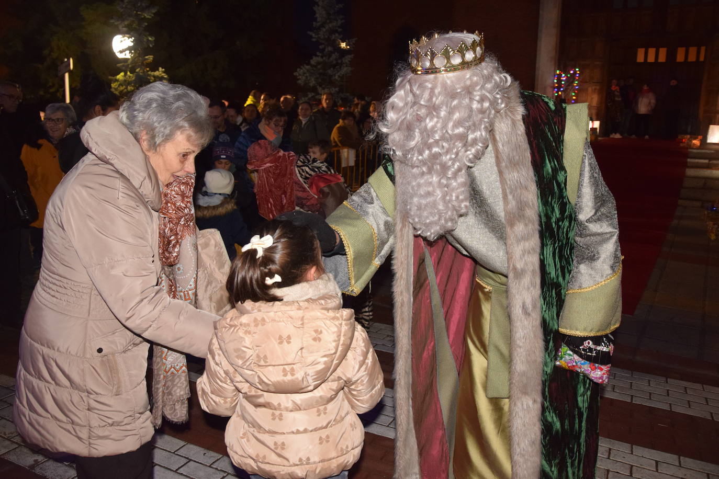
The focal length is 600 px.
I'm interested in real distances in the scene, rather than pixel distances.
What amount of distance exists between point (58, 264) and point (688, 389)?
4621 mm

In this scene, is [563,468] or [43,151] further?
[43,151]

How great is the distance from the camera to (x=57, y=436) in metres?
2.22

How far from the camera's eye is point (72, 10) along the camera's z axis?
79.2 feet

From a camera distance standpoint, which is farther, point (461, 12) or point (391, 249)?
point (461, 12)

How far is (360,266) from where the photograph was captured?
259cm

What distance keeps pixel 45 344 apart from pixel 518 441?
5.97 ft

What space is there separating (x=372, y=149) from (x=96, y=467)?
10009 millimetres

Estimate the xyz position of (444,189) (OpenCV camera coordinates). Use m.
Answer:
(0.33, -0.19, 2.34)

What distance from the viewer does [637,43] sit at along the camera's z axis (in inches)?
773

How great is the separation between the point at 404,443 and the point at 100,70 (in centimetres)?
2388

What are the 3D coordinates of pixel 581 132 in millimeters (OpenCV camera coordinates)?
(875, -421, 2377)

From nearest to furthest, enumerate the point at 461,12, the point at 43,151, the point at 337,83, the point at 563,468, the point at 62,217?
the point at 62,217 < the point at 563,468 < the point at 43,151 < the point at 461,12 < the point at 337,83

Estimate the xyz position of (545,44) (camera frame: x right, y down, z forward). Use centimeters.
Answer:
(554, -580, 1797)

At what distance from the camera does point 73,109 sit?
7.00 meters

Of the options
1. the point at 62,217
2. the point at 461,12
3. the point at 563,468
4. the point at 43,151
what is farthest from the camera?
the point at 461,12

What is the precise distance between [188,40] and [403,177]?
25637mm

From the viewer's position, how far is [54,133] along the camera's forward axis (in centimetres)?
677

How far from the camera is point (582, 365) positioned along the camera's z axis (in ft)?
7.90

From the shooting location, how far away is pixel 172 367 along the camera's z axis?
9.28 feet

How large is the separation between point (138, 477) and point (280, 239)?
1106mm

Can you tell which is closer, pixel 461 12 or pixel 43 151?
pixel 43 151

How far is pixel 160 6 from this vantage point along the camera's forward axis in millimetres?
23469
